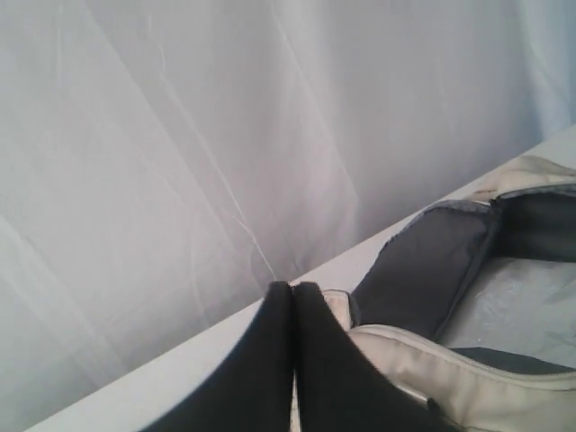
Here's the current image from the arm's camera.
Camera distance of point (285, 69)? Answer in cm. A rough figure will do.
73 centimetres.
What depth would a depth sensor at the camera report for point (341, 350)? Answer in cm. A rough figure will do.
8 centimetres.
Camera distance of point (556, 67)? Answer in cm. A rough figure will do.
91 centimetres.
